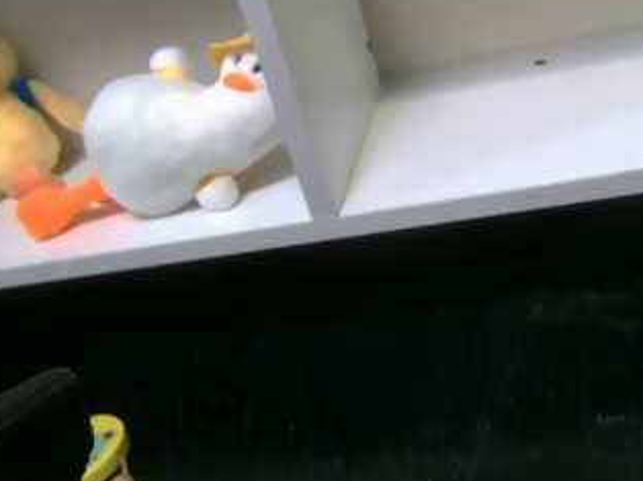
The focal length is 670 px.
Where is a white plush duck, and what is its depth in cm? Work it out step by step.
Pixel: (177, 134)
Endpoints: (131, 75), (155, 215)
Span in pixels = √((155 - 131)² + (215 - 75)²) = 142 px
Actual span ≈ 7.6 cm
Depth = focal length · actual span / span in pixels = 670 · 7.6 / 142 = 35.9 cm
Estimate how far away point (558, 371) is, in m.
0.321
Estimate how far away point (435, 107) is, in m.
0.420
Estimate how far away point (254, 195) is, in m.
0.360
